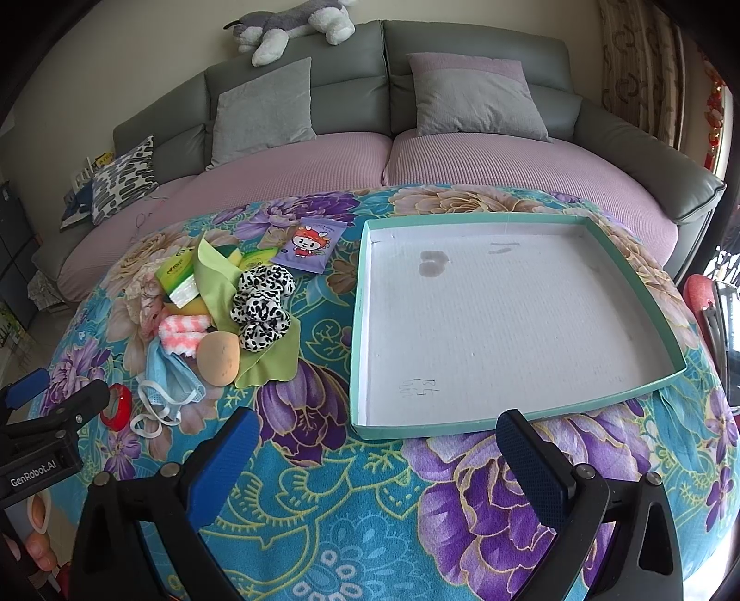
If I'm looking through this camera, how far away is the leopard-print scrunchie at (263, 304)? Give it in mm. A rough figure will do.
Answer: 232 millimetres
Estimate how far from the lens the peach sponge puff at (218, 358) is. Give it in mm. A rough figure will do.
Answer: 215 millimetres
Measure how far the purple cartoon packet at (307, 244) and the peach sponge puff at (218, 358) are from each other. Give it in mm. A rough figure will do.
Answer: 157 millimetres
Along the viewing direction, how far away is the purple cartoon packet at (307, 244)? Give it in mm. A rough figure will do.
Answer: 301 millimetres
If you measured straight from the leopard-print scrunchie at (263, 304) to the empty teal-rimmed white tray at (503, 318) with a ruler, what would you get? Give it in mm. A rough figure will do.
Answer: 208 millimetres
